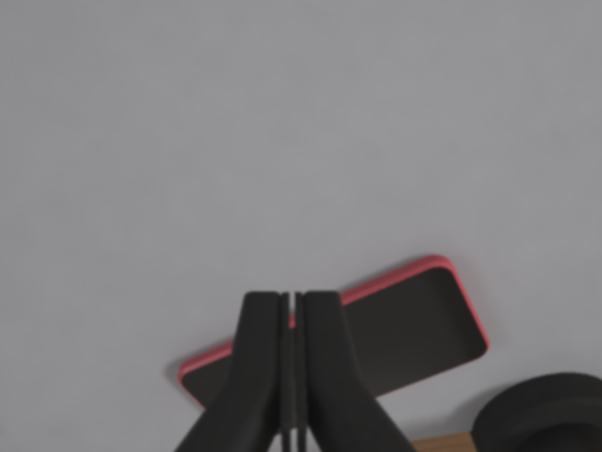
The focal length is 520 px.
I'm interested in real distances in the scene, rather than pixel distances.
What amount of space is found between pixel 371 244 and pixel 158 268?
0.330 ft

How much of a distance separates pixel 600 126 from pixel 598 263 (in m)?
0.076

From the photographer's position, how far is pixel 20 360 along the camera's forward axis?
27.1cm

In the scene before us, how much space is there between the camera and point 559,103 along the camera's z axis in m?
0.210

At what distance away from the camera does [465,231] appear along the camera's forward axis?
243 millimetres

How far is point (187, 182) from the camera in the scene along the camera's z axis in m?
0.219

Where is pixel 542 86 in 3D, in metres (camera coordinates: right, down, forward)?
(0.096, -0.055, 0.205)

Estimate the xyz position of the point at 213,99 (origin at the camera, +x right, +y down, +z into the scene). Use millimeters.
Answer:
(-34, -49, 199)

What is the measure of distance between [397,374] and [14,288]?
7.81 inches

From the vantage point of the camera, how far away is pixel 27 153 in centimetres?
20.7

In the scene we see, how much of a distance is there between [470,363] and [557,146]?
0.133m

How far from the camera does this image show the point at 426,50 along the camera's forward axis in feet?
0.636

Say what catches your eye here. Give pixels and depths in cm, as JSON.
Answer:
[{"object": "phone", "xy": [387, 333], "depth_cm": 26.5}]

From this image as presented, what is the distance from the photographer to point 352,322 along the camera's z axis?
0.850ft

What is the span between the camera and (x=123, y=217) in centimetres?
22.6
